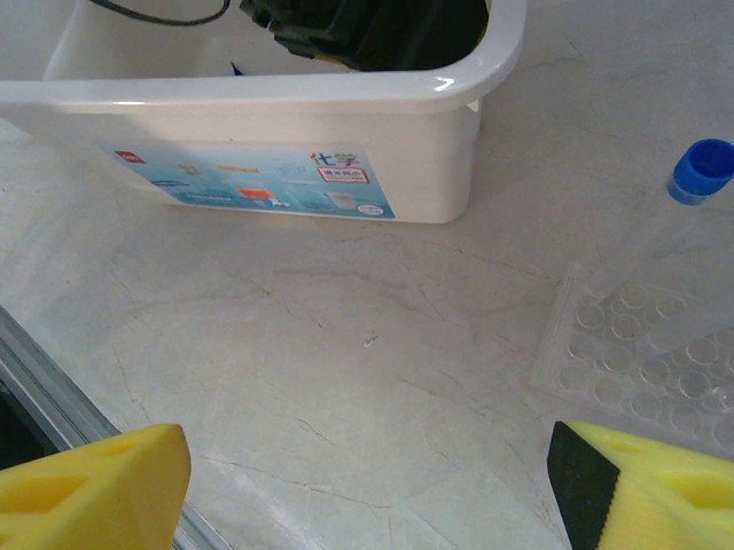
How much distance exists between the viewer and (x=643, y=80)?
32.9cm

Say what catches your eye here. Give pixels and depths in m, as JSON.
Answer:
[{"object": "blue cap", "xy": [702, 171], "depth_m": 0.141}]

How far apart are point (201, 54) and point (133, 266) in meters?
0.22

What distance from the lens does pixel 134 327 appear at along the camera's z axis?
367 mm

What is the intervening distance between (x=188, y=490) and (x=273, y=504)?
65mm

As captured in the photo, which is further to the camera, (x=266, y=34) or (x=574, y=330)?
(x=266, y=34)

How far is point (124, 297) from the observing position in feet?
1.24

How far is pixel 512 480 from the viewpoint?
269 millimetres

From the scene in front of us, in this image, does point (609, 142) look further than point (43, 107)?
Yes

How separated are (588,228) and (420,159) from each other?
5.80 inches

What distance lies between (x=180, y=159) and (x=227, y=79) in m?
0.10

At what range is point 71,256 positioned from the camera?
40.8cm

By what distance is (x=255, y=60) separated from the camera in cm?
42.8

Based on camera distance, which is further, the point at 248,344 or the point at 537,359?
the point at 248,344

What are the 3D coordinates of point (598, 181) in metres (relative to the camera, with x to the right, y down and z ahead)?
(0.166, -0.067, 0.314)

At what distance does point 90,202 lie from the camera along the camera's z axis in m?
0.42

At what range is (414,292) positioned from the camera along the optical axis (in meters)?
0.32

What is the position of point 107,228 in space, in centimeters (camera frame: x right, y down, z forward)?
(-23.2, -4.4, 40.8)
